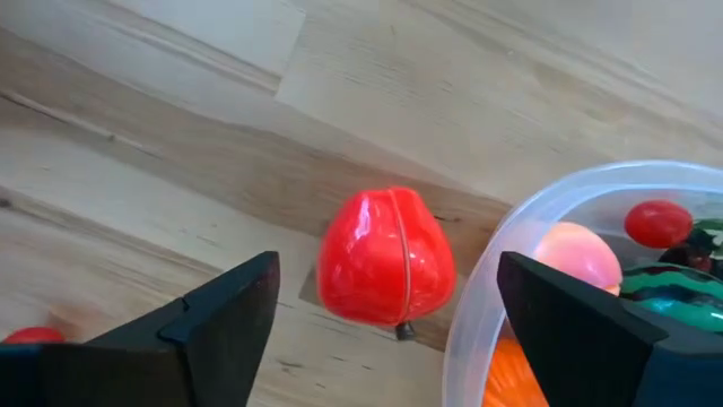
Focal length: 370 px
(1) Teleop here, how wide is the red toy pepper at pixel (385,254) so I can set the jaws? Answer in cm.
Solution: 5.7
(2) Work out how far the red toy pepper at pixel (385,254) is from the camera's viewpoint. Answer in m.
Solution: 0.145
